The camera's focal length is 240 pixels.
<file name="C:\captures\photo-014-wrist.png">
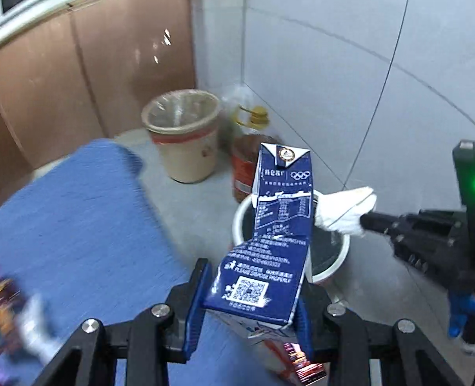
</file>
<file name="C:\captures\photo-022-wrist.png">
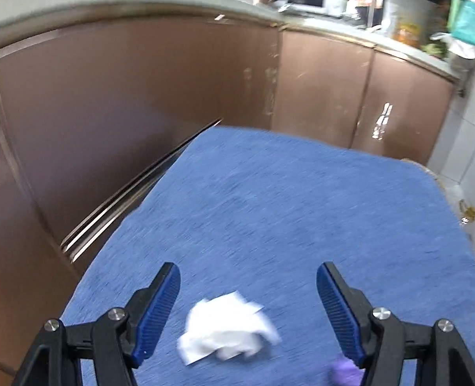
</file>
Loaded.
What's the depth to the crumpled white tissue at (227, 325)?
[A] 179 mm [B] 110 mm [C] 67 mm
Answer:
A
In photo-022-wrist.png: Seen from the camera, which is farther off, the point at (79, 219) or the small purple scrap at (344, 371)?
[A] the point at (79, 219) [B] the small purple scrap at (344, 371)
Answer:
A
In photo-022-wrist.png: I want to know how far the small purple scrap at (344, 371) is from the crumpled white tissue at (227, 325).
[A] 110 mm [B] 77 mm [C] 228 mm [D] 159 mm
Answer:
A
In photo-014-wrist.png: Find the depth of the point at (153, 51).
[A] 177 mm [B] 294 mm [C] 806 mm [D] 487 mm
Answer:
C
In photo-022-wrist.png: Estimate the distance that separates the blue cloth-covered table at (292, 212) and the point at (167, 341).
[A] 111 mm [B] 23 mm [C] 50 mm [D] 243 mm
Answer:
D
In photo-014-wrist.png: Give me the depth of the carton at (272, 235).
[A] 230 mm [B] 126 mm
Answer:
B
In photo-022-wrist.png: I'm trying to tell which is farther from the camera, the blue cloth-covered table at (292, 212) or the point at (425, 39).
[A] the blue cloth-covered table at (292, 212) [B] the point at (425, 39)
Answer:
B
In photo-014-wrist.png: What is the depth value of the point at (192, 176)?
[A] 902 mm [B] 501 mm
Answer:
A
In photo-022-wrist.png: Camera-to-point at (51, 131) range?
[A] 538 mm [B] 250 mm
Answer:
B
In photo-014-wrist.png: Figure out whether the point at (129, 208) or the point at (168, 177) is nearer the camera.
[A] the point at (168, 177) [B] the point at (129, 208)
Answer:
B
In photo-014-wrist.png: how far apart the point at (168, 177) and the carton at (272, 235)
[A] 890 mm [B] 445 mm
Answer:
A
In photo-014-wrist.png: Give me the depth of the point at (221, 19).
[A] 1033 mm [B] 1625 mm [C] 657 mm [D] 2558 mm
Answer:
C
